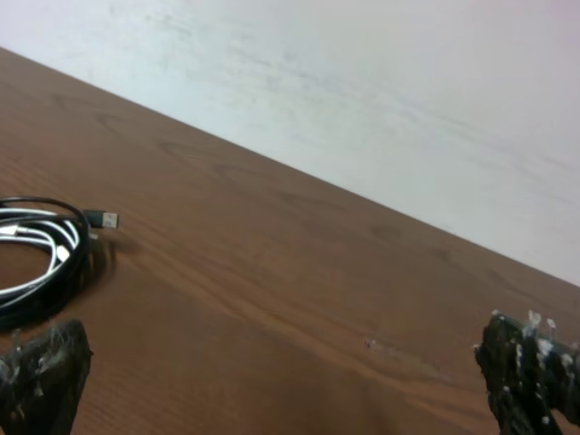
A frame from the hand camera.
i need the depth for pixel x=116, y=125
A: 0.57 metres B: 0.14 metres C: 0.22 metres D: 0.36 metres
A: 0.57 metres
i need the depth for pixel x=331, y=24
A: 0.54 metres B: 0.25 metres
A: 0.54 metres
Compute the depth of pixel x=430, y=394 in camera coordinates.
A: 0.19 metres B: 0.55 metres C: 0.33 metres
C: 0.33 metres
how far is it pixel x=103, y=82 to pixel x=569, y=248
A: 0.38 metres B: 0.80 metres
B: 0.80 metres
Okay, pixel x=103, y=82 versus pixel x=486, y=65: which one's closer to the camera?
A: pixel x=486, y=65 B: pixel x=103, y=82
A: pixel x=486, y=65
